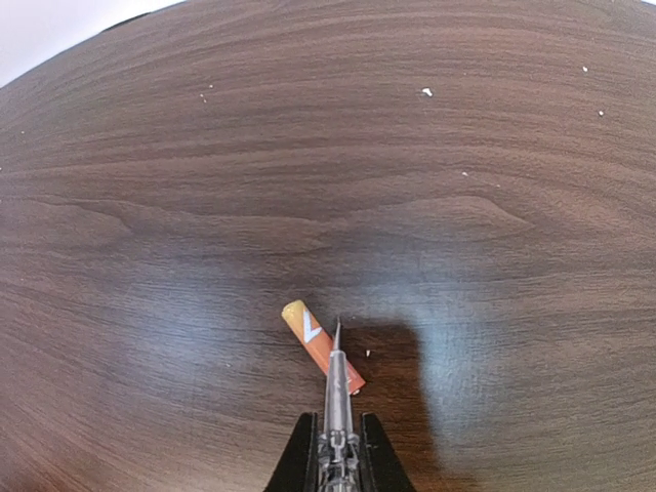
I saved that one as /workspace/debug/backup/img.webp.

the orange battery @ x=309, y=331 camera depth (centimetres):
14
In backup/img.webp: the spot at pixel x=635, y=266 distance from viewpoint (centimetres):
12
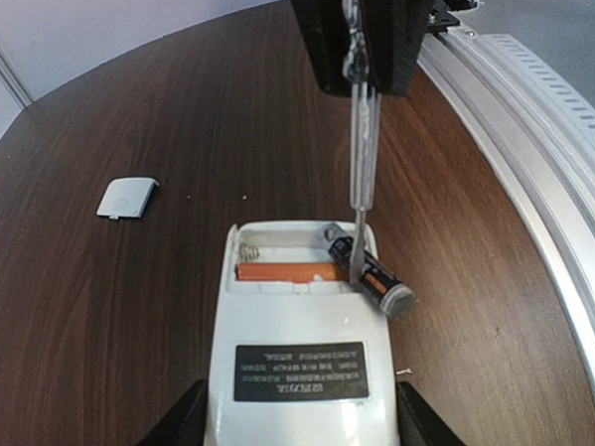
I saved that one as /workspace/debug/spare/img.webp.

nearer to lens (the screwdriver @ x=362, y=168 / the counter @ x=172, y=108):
screwdriver
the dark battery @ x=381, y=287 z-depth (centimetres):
9
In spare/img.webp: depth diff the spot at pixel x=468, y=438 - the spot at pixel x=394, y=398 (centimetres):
2
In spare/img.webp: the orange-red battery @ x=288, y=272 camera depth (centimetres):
11
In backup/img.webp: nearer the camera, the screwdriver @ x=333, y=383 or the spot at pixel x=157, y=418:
screwdriver @ x=333, y=383
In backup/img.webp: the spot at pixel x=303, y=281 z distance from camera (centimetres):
15
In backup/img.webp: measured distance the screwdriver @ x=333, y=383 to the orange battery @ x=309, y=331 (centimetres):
3
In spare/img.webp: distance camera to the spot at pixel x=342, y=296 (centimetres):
10
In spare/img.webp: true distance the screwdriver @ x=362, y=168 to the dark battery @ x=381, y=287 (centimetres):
3
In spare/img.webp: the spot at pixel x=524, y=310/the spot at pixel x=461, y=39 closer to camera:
spot at pixel x=524, y=310
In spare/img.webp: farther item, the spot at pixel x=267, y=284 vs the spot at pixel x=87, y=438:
spot at pixel x=87, y=438
